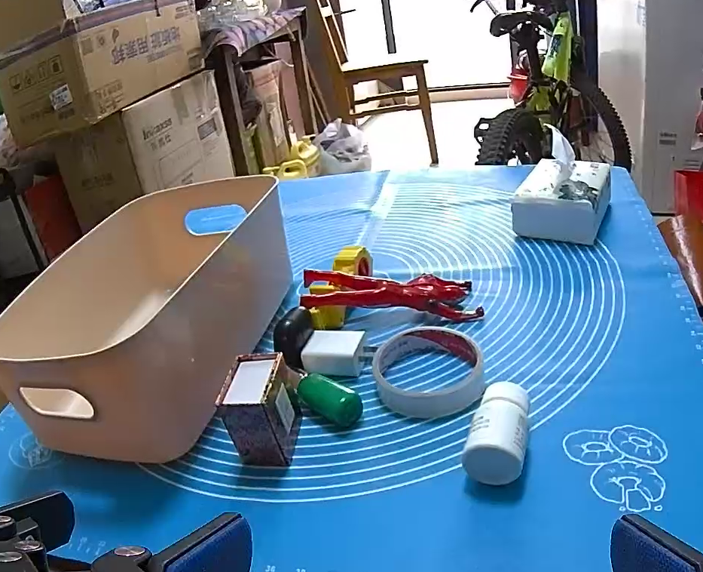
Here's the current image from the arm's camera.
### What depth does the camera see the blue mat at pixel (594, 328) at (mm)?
440 millimetres

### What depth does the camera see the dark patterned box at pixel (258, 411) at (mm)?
353 millimetres

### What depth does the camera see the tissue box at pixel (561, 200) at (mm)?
552 millimetres

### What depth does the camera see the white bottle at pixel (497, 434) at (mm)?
314 millimetres

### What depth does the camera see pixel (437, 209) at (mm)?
699 millimetres

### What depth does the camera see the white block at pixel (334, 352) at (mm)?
440 millimetres

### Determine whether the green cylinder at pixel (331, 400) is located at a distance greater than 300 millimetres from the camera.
yes

